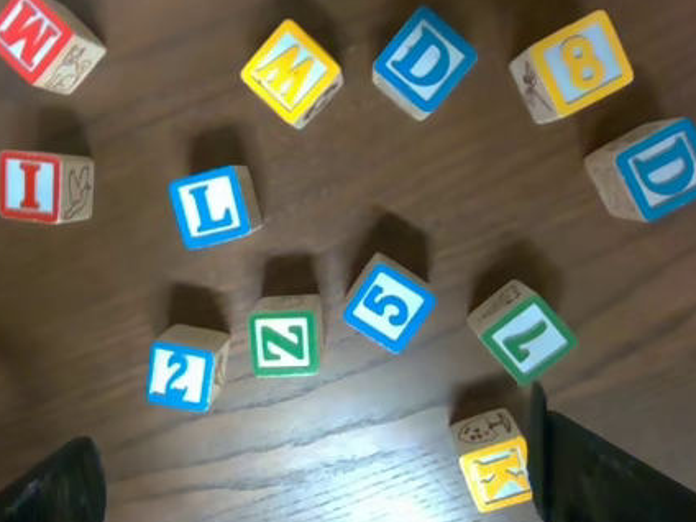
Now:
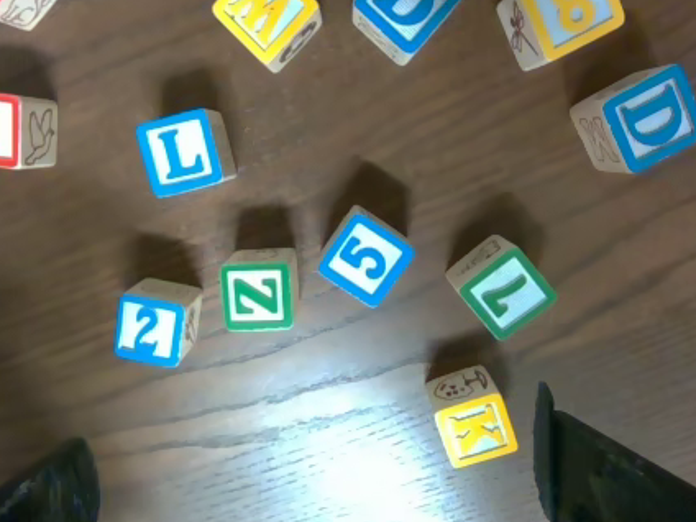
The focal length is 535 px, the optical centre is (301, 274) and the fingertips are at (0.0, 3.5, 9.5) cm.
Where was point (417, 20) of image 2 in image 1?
[434, 81]
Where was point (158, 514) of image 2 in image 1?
out of view
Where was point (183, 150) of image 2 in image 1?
[213, 204]
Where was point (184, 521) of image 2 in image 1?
out of view
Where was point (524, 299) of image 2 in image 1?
[545, 344]
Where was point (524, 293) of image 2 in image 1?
[545, 338]
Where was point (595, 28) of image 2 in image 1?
[605, 86]
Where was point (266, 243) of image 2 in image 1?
[292, 290]
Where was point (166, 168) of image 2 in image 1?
[197, 221]
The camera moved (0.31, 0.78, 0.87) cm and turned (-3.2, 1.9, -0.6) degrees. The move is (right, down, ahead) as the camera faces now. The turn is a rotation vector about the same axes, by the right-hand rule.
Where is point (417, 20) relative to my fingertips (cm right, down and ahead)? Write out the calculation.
In image 1: (434, 81)
Lens distortion: small
With the camera's turn undone = (434, 81) rotated by (3.2, -1.9, 0.6) degrees = (420, 50)
Shift in y = 50 − 20 = 30 px
Pixels from centre = 50 − 274 = -224 px
Depth = (focal length × move down − pixels from centre × move ahead) ÷ shift = (535 × 0.78 − (-224) × 0.87) ÷ 30 = (417.3 − (-194.88)) ÷ 30 = 612.18 ÷ 30 = 20.4 cm
Right of the camera = (x − centre x) × depth ÷ focal length = (417 − 301) × 20.4 ÷ 535 = 4.4 cm
Down from the camera = (y − centre y) × depth ÷ focal length = (20 − 274) × 20.4 ÷ 535 = -9.7 cm
Offset = (right, down, depth) − fingertips = (4.4, -9.7, 20.4) − (0.0, 3.5, 9.5) = (4.4, -13.2, 10.9) cm
Between the fingers? no
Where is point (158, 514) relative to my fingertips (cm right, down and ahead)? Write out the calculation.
In image 1: out of view, so can't triangulate
Estimated depth ≈ 29.2 cm
Right of the camera = (x − centre x) × depth ÷ focal length = (158 − 301) × 29.2 ÷ 535 = -7.8 cm
Down from the camera = (y − centre y) × depth ÷ focal length = (514 − 274) × 29.2 ÷ 535 = 13.1 cm
Offset = (right, down, depth) − fingertips = (-7.8, 13.1, 29.2) − (0.0, 3.5, 9.5) = (-7.8, 9.6, 19.7) cm
Between the fingers? no
